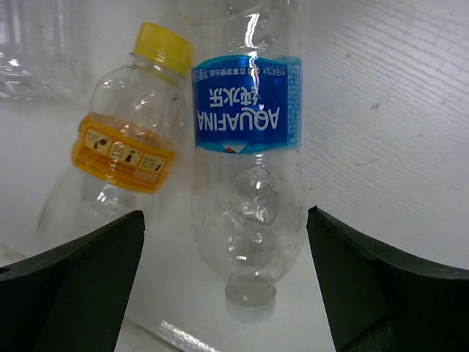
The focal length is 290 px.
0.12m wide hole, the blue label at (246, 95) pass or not Yep.
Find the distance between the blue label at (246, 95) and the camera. Approx. 129mm.
